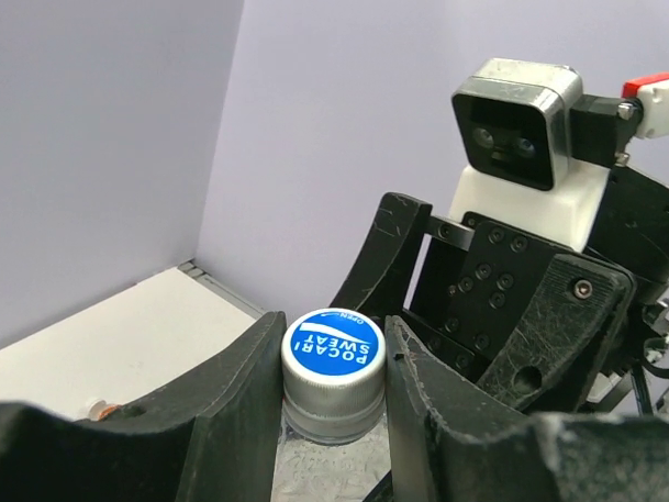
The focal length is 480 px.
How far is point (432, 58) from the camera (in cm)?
78.9
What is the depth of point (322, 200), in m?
0.97
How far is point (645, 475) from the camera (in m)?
0.03
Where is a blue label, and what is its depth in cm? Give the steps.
Position in the image: (333, 339)
Edge pixels: (290, 343), (378, 343)
Size in pixels = 378 - 290 = 88 px
True size ~ 2.4 cm
Distance from the camera = focal length * true size / size in pixels = 480 * 2.4 / 88 = 13.1 cm
